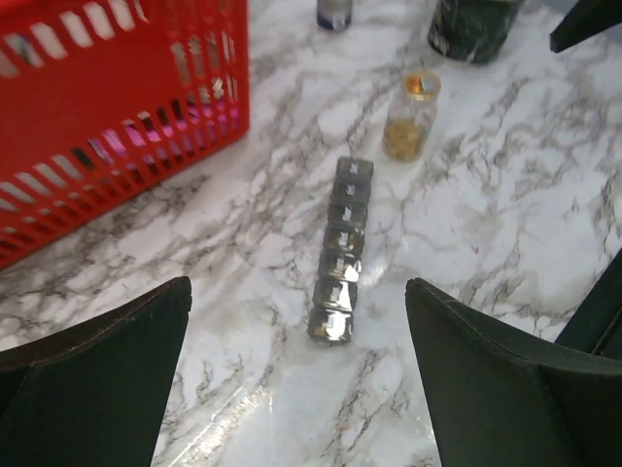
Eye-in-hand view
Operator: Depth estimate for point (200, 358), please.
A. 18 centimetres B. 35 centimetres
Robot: B
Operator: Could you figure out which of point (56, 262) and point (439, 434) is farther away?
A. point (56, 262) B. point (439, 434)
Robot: A
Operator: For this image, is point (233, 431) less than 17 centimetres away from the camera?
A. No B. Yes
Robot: A
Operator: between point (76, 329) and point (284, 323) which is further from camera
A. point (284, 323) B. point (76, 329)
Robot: A
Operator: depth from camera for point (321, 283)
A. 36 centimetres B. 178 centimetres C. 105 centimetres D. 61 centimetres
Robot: A
